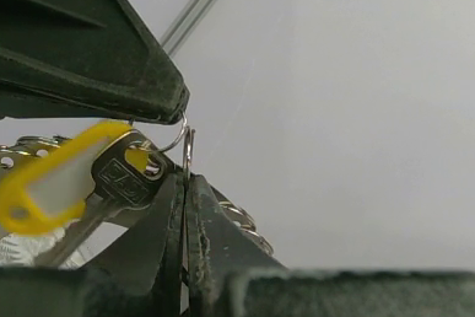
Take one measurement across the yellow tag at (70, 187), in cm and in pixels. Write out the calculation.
Physical span ~ 2.1 cm
Opposite edges: (51, 151), (83, 209)
Span in pixels = sqrt((83 - 51)**2 + (209 - 151)**2) = 66 px
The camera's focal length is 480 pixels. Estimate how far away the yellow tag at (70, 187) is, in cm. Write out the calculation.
Distance from the camera = focal length * physical span / span in pixels = 480 * 2.1 / 66 = 15.3 cm
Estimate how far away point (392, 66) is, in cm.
72.3
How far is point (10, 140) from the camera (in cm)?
85.3
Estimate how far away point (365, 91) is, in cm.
73.5
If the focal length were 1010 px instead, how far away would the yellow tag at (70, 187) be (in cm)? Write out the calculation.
Distance from the camera = focal length * physical span / span in pixels = 1010 * 2.1 / 66 = 32.1 cm
